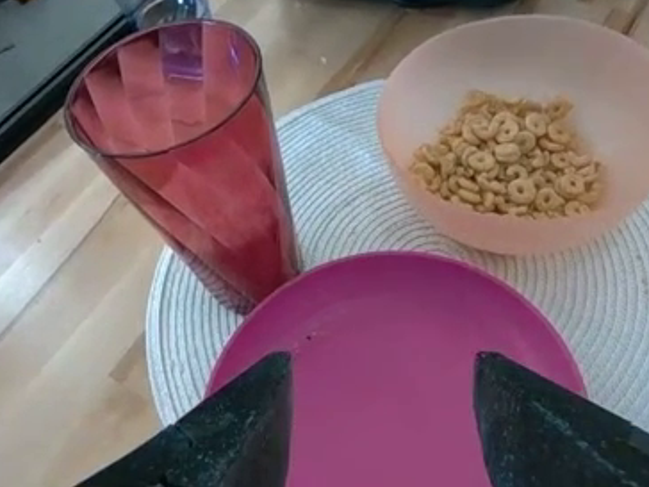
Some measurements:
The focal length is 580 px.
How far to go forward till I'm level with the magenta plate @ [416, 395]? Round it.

Around 18 centimeters

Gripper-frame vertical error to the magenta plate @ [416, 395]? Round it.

11 centimeters down

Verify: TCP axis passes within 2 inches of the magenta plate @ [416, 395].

No

